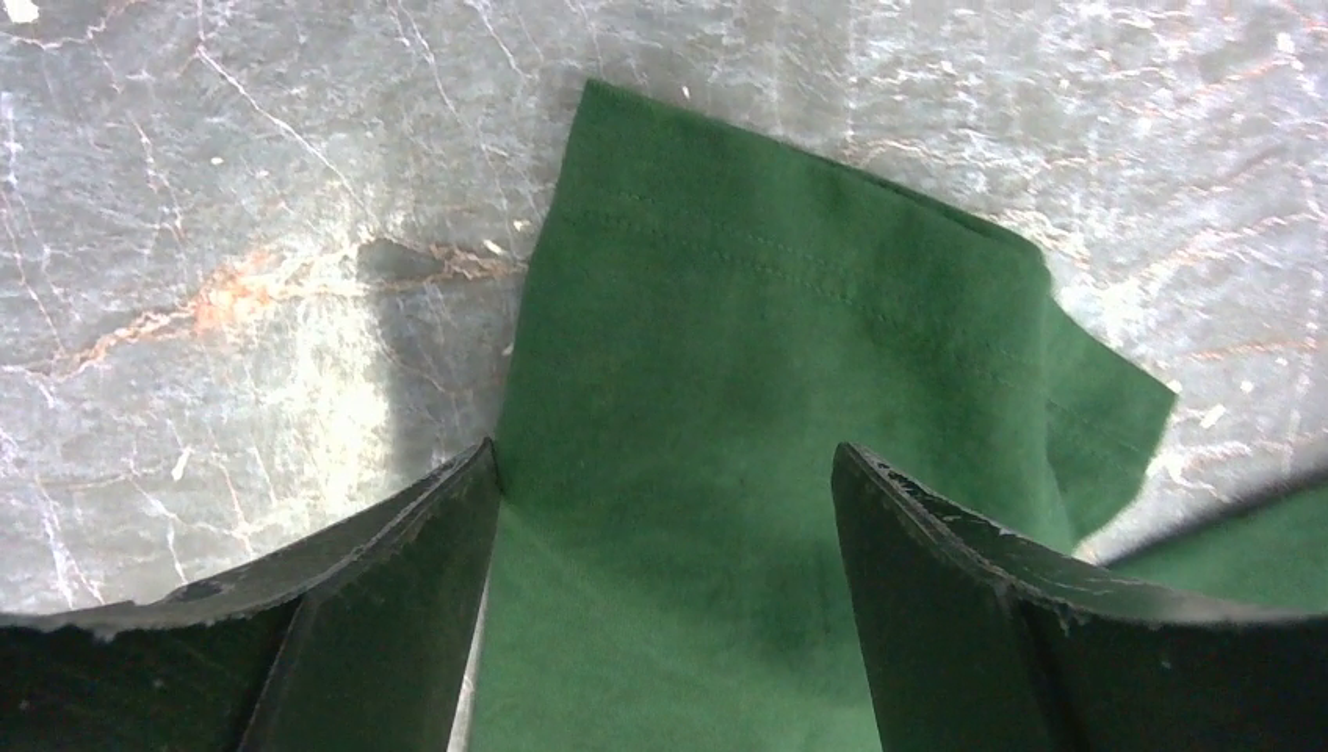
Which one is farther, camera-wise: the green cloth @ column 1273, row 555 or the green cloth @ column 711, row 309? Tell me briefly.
I think the green cloth @ column 1273, row 555.
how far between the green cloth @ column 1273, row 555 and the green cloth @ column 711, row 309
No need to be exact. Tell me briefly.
~20cm
